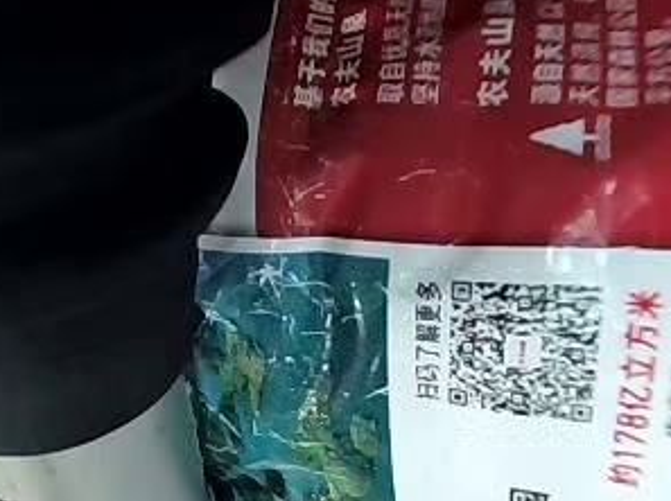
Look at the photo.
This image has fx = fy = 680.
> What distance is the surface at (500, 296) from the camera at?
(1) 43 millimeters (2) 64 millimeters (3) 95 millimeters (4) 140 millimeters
2
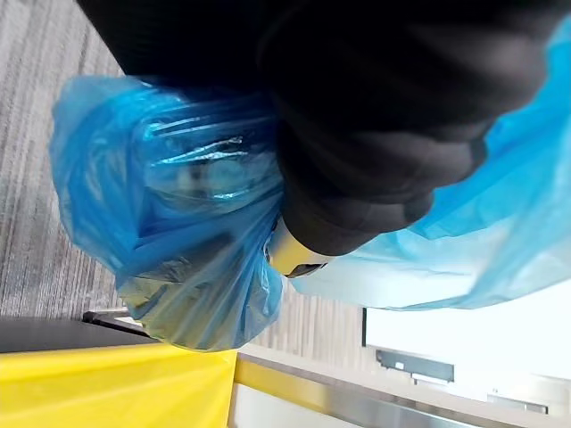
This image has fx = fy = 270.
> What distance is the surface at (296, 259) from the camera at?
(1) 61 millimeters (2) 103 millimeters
2
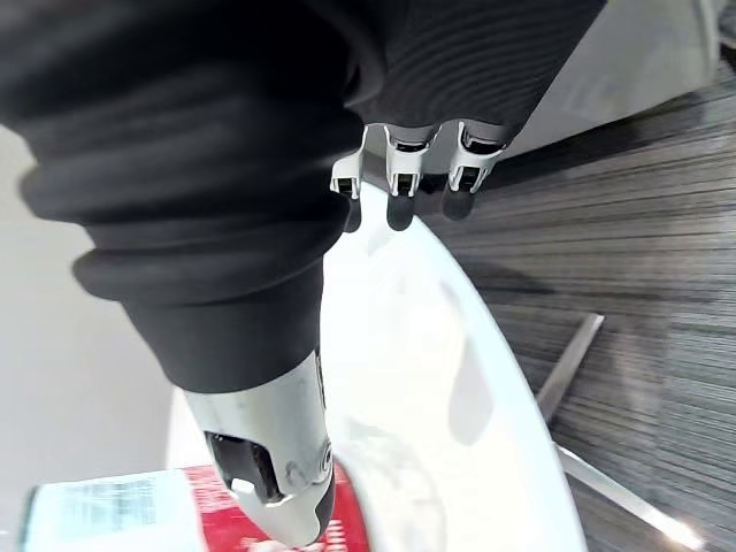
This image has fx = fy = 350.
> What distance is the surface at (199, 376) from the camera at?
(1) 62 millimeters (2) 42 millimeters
1
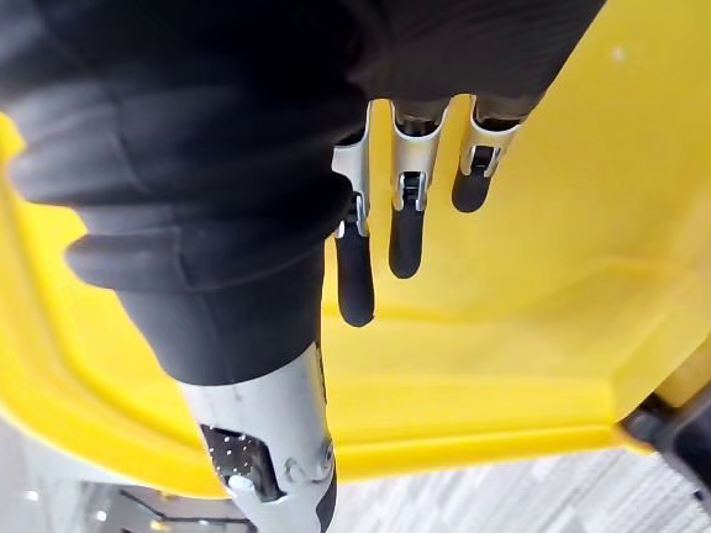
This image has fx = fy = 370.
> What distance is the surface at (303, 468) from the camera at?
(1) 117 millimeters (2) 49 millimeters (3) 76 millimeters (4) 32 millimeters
3
